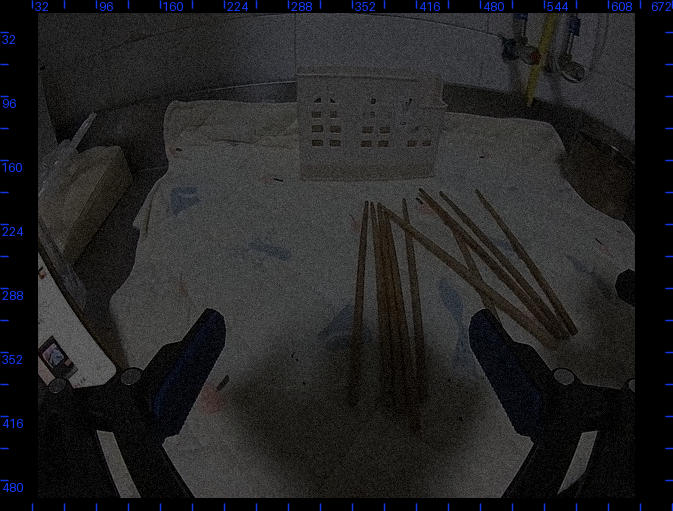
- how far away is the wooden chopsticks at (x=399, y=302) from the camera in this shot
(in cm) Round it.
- 25 cm.
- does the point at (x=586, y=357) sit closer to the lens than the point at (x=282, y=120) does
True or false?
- True.
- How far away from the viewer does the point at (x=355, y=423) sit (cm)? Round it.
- 18 cm.
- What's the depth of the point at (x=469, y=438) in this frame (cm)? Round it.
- 16 cm.
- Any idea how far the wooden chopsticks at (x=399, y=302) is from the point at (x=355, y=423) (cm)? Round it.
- 11 cm.
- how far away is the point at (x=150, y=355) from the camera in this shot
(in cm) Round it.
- 20 cm.
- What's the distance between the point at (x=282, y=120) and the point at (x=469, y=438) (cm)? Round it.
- 44 cm.
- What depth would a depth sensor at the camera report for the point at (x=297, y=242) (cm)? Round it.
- 31 cm.
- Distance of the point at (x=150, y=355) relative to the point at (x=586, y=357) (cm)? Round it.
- 37 cm.
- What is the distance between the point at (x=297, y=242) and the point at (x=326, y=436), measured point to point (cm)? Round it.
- 19 cm.
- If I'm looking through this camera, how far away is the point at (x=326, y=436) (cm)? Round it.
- 17 cm.
